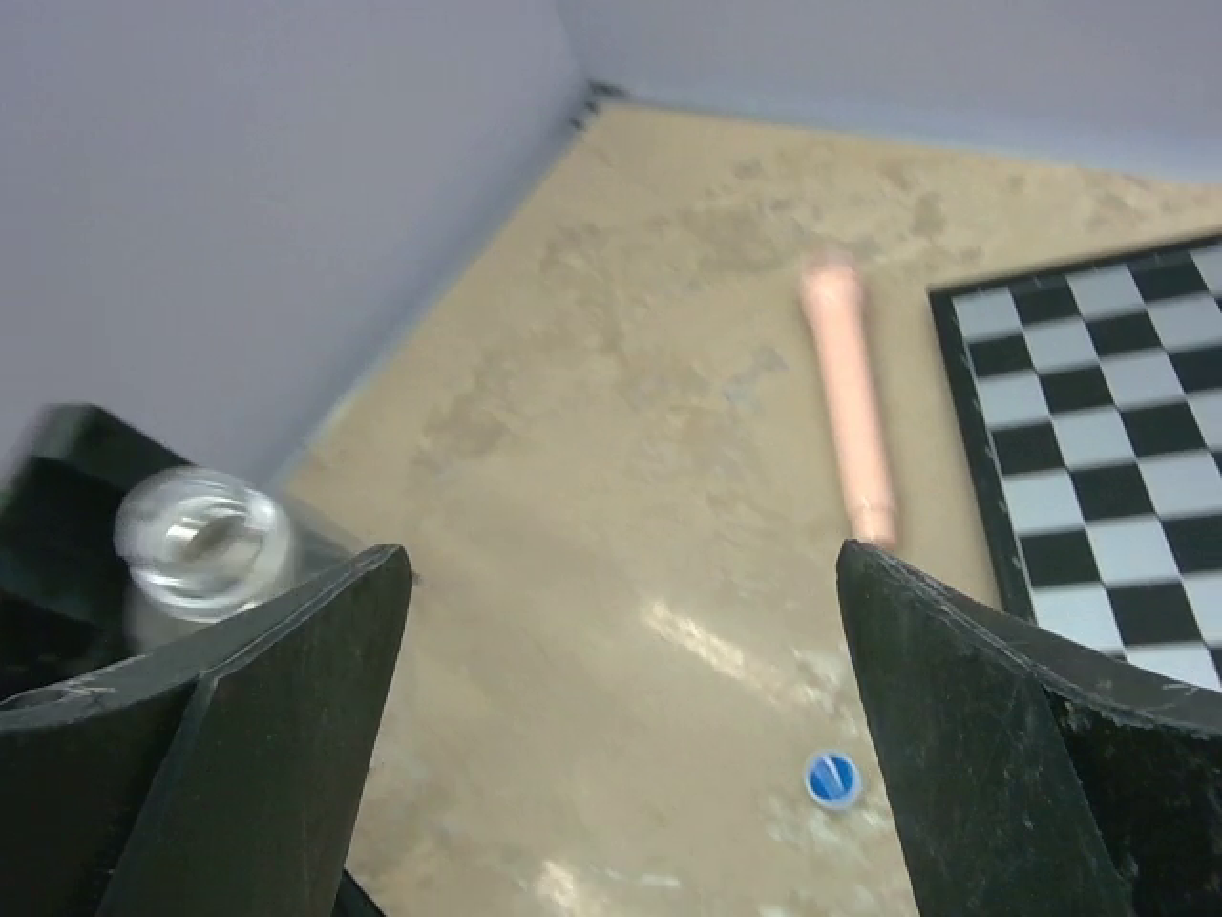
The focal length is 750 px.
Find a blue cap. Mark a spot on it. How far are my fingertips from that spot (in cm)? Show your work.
Where the fingertips would meet: pixel (619, 560), depth ≈ 14.9 cm
Blue cap: pixel (833, 778), depth ≈ 40.1 cm
Ahead = object depth - fingertip depth = 40.1 - 14.9 = 25.2 cm
Right of the fingertips ≈ 11.3 cm
Down from the fingertips ≈ 14.8 cm
Total distance = √(ahead² + right² + down²) = √(25.2² + 11.3² + 14.8²) = 31.3 cm
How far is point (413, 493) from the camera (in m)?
0.626
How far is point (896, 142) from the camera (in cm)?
64.2
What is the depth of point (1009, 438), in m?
0.454
